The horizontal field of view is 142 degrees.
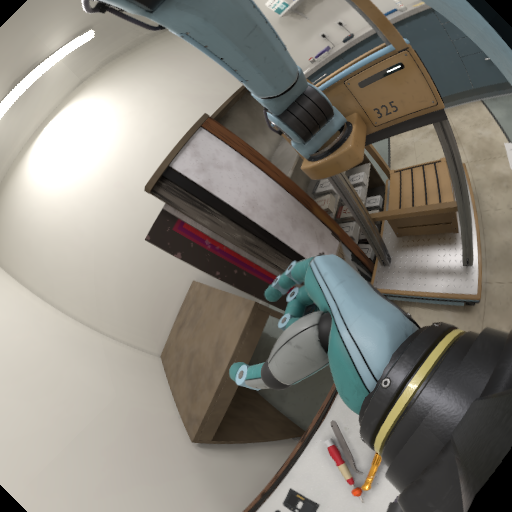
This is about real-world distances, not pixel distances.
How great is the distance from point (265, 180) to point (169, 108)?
4.546 ft

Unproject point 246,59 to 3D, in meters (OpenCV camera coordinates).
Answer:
(-0.012, -0.248, 0.177)

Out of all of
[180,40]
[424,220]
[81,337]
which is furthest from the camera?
[180,40]

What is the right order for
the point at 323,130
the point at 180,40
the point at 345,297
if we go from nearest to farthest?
the point at 345,297, the point at 323,130, the point at 180,40

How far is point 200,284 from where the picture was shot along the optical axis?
1.227 m

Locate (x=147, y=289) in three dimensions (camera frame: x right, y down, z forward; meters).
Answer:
(-0.734, 0.227, 1.256)

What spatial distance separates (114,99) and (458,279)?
2430 mm

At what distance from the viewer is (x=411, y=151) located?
45.65 inches

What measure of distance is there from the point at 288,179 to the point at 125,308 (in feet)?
4.142

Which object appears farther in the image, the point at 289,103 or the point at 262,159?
the point at 262,159

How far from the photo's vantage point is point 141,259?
1.241 metres

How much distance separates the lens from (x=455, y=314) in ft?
1.954

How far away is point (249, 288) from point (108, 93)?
189.5 cm

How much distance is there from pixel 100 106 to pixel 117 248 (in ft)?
3.877

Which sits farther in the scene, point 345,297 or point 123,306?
point 123,306

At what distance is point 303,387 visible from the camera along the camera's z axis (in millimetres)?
1067

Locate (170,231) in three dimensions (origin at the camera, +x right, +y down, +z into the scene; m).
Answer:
(-0.233, -0.067, 0.528)

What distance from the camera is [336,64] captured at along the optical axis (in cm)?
109.2

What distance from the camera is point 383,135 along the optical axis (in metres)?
0.394

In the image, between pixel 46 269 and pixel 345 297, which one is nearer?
pixel 345 297

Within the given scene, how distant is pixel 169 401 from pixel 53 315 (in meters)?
0.890

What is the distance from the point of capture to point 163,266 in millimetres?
1321

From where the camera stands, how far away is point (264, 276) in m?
0.684
